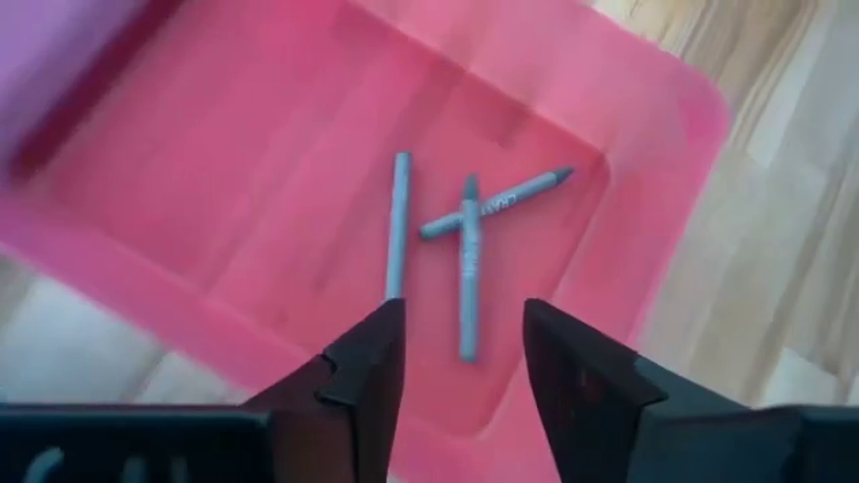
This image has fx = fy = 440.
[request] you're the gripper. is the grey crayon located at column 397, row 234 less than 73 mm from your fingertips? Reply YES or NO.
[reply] NO
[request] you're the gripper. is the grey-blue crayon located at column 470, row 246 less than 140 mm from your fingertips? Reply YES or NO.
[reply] YES
